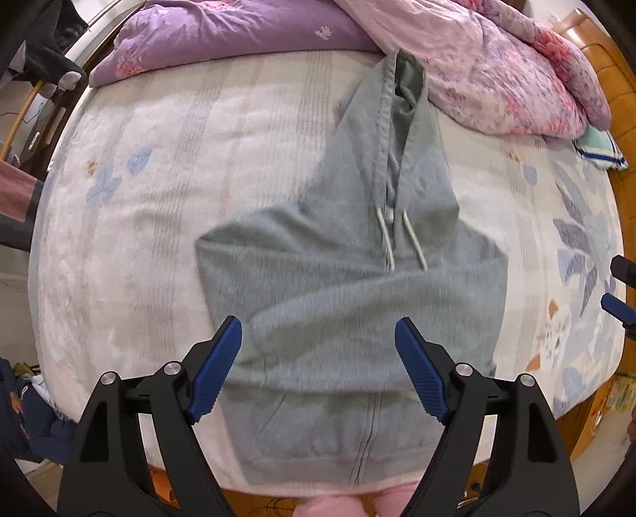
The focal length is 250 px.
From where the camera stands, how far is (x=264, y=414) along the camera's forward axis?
12.00 inches

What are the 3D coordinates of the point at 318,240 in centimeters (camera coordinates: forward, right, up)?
(33.9, 0.1, 2.7)

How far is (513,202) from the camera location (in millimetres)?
378

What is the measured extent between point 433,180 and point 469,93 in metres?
0.233

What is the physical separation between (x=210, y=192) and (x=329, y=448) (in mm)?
441

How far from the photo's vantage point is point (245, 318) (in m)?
0.323

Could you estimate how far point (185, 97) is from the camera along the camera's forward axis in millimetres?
366

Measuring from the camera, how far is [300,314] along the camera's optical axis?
32.6cm

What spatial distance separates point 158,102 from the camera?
1.187 feet

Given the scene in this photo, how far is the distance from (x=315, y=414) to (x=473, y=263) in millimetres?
344

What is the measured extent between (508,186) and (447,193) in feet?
0.658

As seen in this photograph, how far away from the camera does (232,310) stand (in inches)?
12.71

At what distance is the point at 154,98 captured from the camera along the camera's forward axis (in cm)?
36.2

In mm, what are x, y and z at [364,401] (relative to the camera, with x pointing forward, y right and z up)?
(315, 69, -208)

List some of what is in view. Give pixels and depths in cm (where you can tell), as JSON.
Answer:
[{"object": "purple quilt", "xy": [223, 35]}, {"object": "pink floral quilt", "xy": [508, 67]}, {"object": "wooden headboard", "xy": [612, 80]}, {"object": "grey zip hoodie", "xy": [350, 302], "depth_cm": 33.2}]
